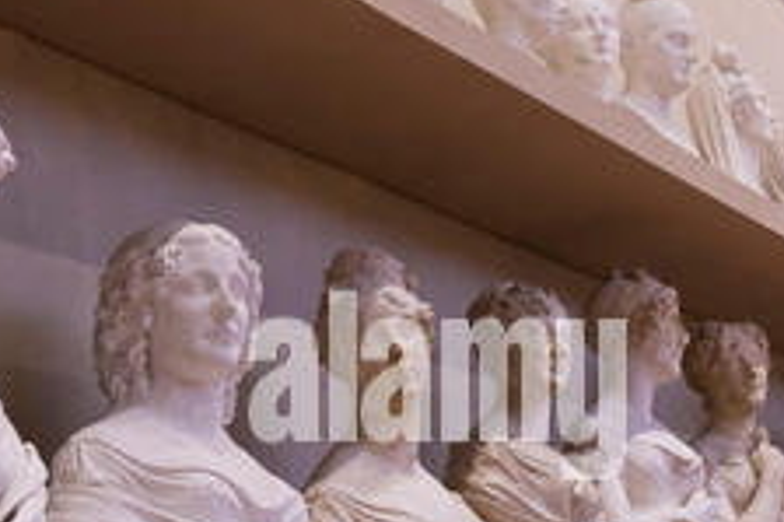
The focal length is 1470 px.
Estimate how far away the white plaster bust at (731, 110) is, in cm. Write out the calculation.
Edge pixels: (713, 45), (762, 192)
True size ≈ 23.4 cm
Size in the image = √((762 − 713)² + (192 − 45)²) = 155 px
Distance from the camera = focal length × true size / size in the image = 1470 × 23.4 / 155 = 221.9 cm
